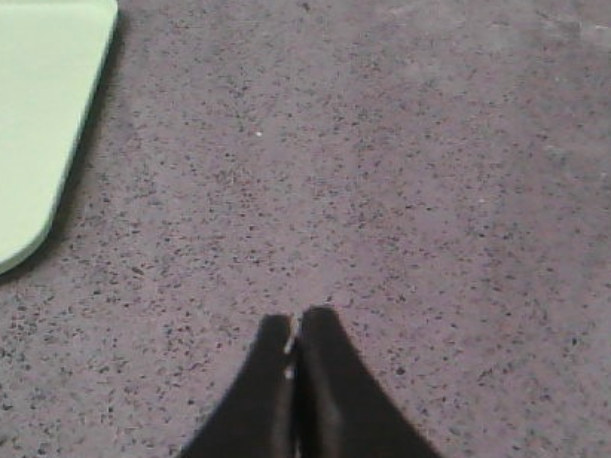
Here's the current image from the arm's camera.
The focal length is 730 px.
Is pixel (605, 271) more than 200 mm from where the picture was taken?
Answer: Yes
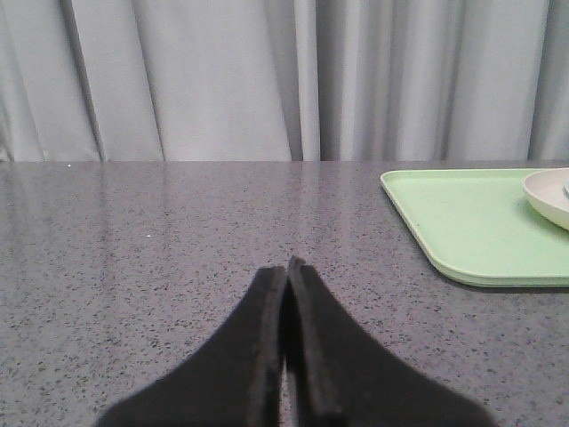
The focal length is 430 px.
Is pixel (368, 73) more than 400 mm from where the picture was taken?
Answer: Yes
